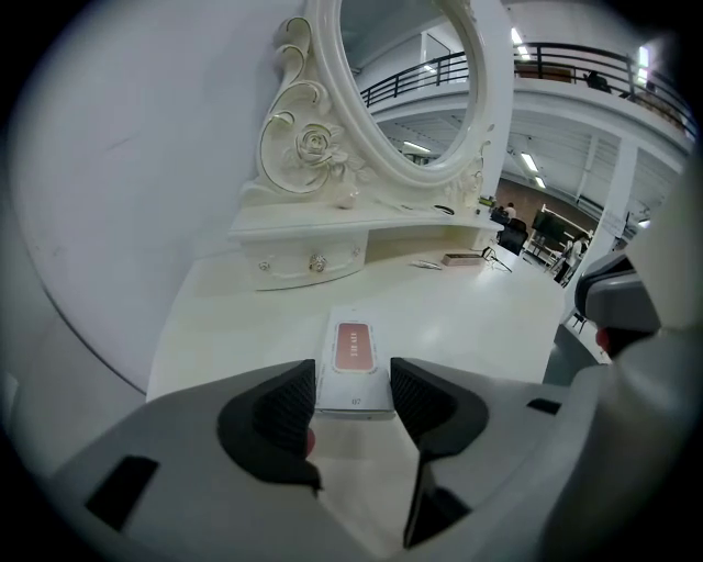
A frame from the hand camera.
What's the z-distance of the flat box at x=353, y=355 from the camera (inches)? about 4.4 in
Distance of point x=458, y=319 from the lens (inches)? about 8.0 in
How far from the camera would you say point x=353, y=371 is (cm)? about 10.3 cm
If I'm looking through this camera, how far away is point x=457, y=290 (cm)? about 26.2 cm
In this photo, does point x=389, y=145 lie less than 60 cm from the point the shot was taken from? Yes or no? yes
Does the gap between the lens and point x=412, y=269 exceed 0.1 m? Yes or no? yes
